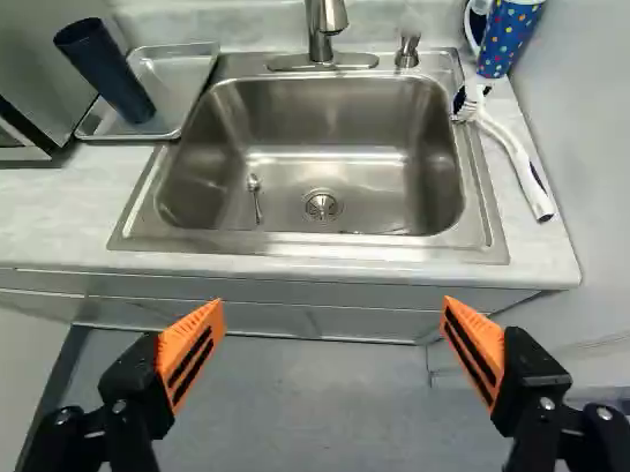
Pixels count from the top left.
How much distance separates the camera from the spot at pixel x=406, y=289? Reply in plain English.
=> Looking through the camera, the spot at pixel x=406, y=289 is about 433 mm away.
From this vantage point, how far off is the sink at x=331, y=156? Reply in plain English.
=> In this image, the depth of the sink at x=331, y=156 is roughly 778 mm.
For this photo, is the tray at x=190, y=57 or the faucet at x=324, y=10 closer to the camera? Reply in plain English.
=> In the depth comparison of the tray at x=190, y=57 and the faucet at x=324, y=10, the closer one is the faucet.
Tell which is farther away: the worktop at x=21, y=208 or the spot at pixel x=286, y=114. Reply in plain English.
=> Between the worktop at x=21, y=208 and the spot at pixel x=286, y=114, the greater distance from the camera belongs to the spot at pixel x=286, y=114.
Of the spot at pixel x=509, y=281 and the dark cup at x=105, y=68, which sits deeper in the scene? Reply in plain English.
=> Of the spot at pixel x=509, y=281 and the dark cup at x=105, y=68, the one farther from the camera is the dark cup at x=105, y=68.
